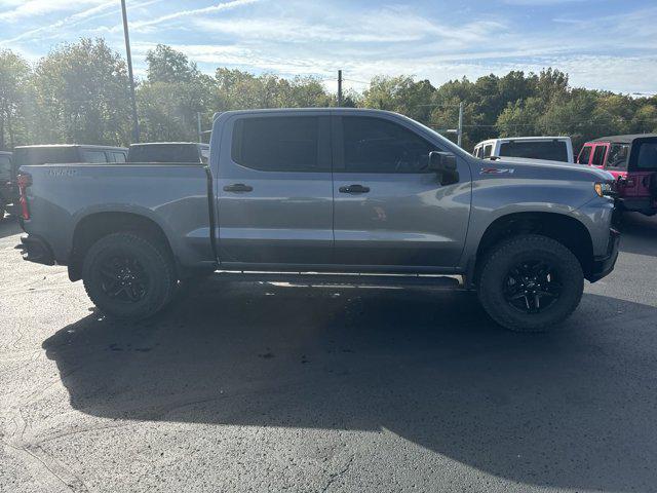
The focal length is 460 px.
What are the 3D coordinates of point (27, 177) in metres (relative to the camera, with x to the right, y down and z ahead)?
(-3.10, -0.71, 4.74)

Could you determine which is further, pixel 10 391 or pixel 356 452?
pixel 10 391

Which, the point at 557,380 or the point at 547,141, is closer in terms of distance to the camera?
the point at 557,380

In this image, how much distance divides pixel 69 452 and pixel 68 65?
118 ft

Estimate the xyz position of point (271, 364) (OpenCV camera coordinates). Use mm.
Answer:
(-479, 989, 3877)

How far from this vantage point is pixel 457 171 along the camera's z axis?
431 cm

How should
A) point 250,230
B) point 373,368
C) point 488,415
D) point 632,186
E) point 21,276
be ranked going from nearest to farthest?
point 488,415, point 373,368, point 250,230, point 21,276, point 632,186

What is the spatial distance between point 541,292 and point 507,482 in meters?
2.38

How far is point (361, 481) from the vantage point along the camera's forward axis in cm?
250

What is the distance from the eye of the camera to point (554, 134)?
46656mm

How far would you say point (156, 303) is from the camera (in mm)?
4805

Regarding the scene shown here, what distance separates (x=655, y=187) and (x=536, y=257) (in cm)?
636

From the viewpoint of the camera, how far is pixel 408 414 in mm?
3127

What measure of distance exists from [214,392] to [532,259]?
3.08m

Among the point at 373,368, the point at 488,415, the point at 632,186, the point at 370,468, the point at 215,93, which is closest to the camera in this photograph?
the point at 370,468

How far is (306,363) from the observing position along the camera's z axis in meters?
3.88

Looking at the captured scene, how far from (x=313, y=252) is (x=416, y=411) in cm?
193

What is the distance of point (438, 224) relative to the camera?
436 cm

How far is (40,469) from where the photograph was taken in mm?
2609

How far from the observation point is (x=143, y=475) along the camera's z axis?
256cm

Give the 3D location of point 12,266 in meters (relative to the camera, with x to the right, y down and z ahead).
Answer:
(-5.21, 0.33, 7.60)

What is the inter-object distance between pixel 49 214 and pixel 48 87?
3404 cm

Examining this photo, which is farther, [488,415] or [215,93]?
[215,93]
